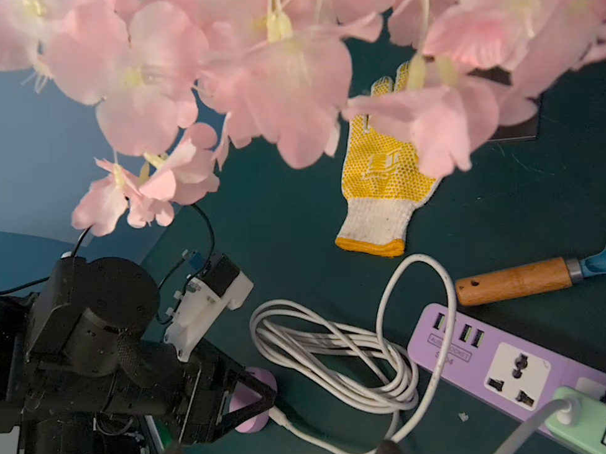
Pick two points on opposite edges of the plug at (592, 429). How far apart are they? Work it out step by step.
Real span ≈ 2.7 cm
Edge pixels: (581, 452), (605, 404)
Apparent span = √((605 − 581)² + (452 − 404)²) = 54 px
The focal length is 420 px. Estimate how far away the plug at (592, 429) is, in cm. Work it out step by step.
Depth = focal length × real span ÷ apparent span = 420 × 2.7 ÷ 54 = 21.0 cm
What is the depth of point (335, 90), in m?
0.11
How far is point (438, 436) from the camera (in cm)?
33.4
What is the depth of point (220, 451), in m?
0.45
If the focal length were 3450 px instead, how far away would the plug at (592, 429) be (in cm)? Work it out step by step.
Depth = focal length × real span ÷ apparent span = 3450 × 2.7 ÷ 54 = 172.5 cm
